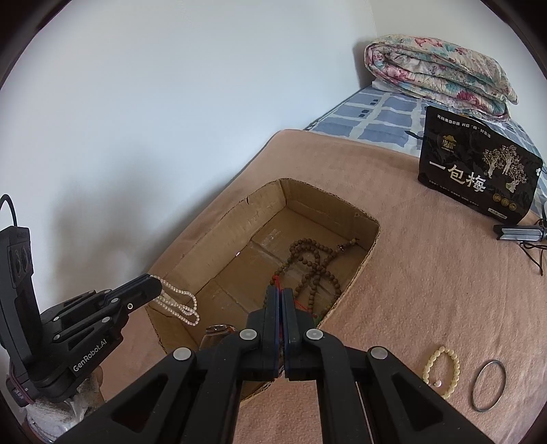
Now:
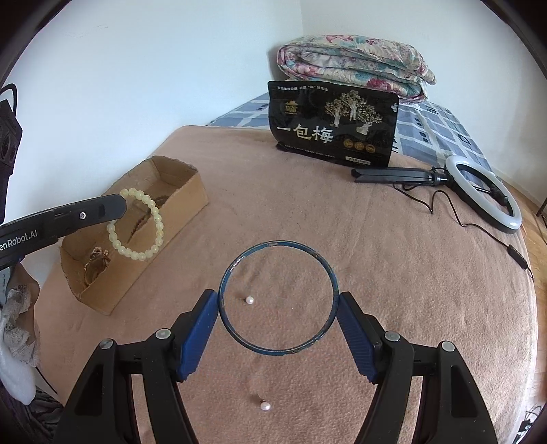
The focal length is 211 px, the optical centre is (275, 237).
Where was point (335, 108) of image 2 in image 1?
[492, 158]
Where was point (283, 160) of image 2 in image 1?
[432, 201]
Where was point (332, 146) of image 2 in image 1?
[480, 196]
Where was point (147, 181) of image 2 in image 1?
[270, 210]
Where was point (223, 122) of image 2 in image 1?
[329, 129]
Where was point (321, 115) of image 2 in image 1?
[476, 160]
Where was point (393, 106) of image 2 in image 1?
[537, 170]
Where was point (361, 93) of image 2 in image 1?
[517, 150]
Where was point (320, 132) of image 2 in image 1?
[474, 179]
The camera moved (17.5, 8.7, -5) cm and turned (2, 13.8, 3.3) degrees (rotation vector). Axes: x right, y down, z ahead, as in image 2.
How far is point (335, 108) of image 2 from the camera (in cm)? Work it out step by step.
Same point in image 1: (492, 158)
Lens distortion: too large to triangulate
Depth by eye ≈ 29.9 cm
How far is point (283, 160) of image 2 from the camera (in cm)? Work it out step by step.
Same point in image 1: (432, 201)
Lens distortion: too large to triangulate
Depth by eye ≈ 39.0 cm
